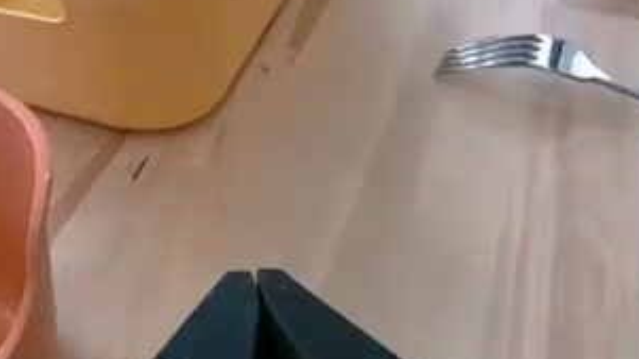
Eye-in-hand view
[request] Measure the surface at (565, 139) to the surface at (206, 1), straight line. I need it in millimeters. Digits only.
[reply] 140
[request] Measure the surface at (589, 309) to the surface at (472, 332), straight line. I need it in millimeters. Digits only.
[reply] 36
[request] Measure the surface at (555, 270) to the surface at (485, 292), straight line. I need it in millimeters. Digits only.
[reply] 24
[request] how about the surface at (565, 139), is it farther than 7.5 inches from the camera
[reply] yes
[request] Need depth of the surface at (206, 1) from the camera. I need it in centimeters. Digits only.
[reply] 21.4
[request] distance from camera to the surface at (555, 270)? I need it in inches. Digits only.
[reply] 8.8
